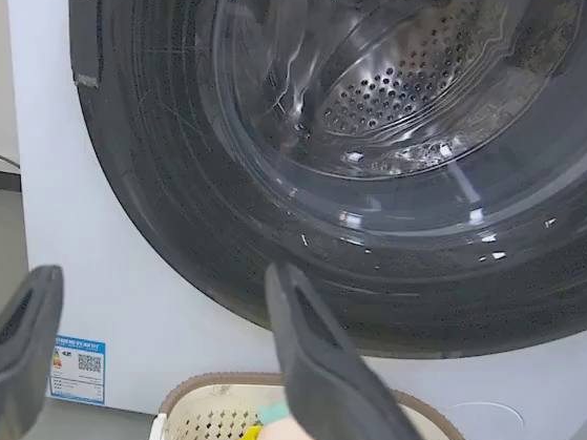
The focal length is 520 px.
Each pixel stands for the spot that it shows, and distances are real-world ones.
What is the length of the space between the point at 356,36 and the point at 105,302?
33.8 centimetres

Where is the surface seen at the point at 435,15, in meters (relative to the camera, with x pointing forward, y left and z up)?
(0.430, -0.105, 0.155)

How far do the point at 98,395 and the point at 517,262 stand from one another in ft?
1.502

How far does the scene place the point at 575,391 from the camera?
1.916 ft

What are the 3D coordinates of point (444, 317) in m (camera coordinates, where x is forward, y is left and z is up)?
(0.473, -0.126, -0.085)

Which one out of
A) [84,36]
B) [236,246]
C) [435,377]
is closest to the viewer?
[84,36]

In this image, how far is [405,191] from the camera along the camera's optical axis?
496 millimetres

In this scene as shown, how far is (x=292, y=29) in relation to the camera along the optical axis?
1.374ft

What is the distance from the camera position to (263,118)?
0.444m

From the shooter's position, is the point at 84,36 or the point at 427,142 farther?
the point at 427,142

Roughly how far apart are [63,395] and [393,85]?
0.495 metres

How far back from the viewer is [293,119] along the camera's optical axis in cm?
45.6

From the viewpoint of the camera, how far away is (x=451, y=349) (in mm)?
476

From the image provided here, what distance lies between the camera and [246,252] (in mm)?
438

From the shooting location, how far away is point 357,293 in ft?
1.520

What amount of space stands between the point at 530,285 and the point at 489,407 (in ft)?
0.647

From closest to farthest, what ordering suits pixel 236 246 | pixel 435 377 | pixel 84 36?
1. pixel 84 36
2. pixel 236 246
3. pixel 435 377

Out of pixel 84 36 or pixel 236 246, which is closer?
pixel 84 36

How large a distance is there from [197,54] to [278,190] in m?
0.140

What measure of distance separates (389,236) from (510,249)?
94 millimetres

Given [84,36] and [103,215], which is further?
[103,215]

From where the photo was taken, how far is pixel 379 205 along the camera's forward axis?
49.3cm

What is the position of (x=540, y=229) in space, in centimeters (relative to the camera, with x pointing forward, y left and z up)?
(45.4, -19.1, -0.9)
